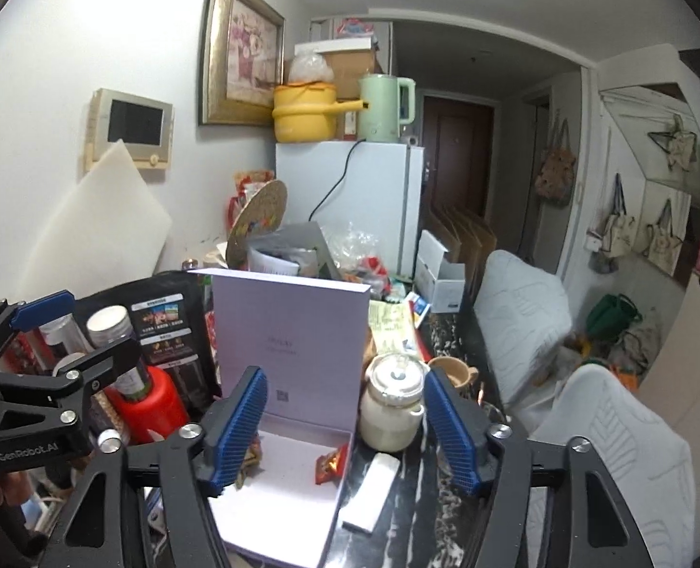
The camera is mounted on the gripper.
Q1. The spot at pixel <283, 328> is how far from the camera? Tell me briefly.
A1. It's roughly 381 mm from the lens.

Q2. depth of the spot at pixel <364, 321>
Tell me briefly.
A2. That's 358 mm.

Q3. Give me the range from the camera to the spot at pixel <207, 160>. Tell me briefly.
A3. The spot at pixel <207, 160> sits about 705 mm away.

Q4. Determine whether the spot at pixel <373, 438> or the spot at pixel <131, 460> is closer to the camera. Tell me briefly.
A4. I'd say the spot at pixel <131, 460>.

